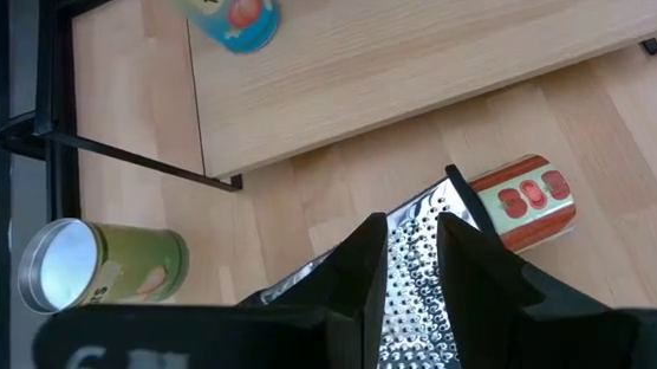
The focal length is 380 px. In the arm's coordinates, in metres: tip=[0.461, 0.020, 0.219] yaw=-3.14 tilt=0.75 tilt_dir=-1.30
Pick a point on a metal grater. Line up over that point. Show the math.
Metal grater: pixel (412, 280)
Spot straight below the gripper: (452, 278)
Gap right in the picture ≈ -0.022 m
Gap up in the picture ≈ -0.006 m
Picture right, in the arm's axes = (cos(yaw), sin(yaw)) = (cos(-3.14), sin(-3.14)) = (-1.000, -0.002)
Picture up, in the arm's axes = (-sin(yaw), cos(yaw)) = (0.002, -1.000)
Move = gap right * picture right + gap up * picture up = -0.022 * (-1.000, -0.002) + (-0.006) * (0.002, -1.000) = (0.022, 0.006) m
Goal = tip + move = (0.461, 0.020) + (0.022, 0.006) = (0.483, 0.026) m
Distance to move = sqrt(0.022^2 + 0.006^2) = 0.023 m
Lined up to begin with (within 0.02 m)? 0.023 >= 0.02, so no
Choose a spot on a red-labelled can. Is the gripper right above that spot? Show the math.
Red-labelled can: pixel (525, 201)
Spot straight below the gripper: (452, 278)
Gap right in the picture ≈ 0.053 m
Gap up in the picture ≈ 0.042 m
Picture right, in the arm's axes = (cos(yaw), sin(yaw)) = (cos(-3.14), sin(-3.14)) = (-1.000, -0.002)
Picture up, in the arm's axes = (-sin(yaw), cos(yaw)) = (0.002, -1.000)
Move = gap right * picture right + gap up * picture up = 0.053 * (-1.000, -0.002) + 0.042 * (0.002, -1.000) = (-0.053, -0.042) m
Goal = tip + move = (0.461, 0.020) + (-0.053, -0.042) = (0.408, -0.022) m
Distance to move = sqrt((-0.053)^2 + (-0.042)^2) = 0.068 m
Lined up (within 0.02 m)? 0.068 >= 0.02, so no
